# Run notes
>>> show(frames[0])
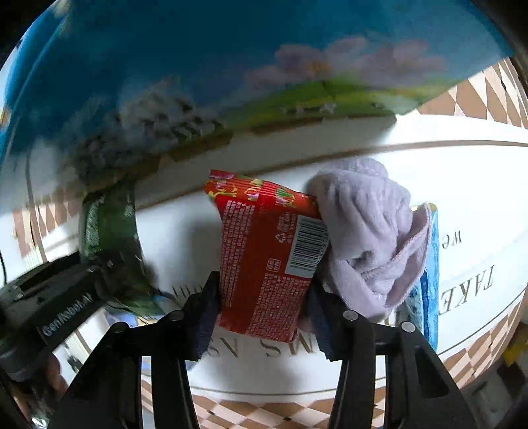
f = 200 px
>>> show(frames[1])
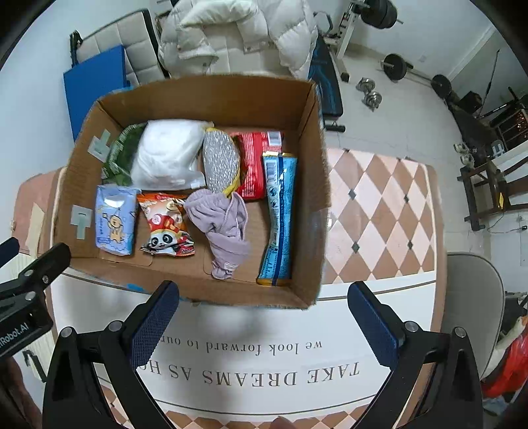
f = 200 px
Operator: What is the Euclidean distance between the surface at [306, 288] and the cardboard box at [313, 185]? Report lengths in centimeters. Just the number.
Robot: 10.5
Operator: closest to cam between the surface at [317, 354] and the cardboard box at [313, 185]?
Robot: cardboard box at [313, 185]
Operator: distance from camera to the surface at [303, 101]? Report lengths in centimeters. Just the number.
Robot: 22.6
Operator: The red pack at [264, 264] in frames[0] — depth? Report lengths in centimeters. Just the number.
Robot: 9.1
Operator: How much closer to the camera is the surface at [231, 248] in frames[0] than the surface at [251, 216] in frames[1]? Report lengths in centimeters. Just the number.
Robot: 18.3
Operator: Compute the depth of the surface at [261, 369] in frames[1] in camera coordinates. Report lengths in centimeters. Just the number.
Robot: 24.6
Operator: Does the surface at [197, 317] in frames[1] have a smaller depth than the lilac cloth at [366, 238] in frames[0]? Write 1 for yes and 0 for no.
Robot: 0
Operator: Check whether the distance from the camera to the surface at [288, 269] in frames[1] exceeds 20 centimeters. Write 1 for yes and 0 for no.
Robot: 1
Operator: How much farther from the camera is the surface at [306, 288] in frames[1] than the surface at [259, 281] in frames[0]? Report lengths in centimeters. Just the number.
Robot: 9.2
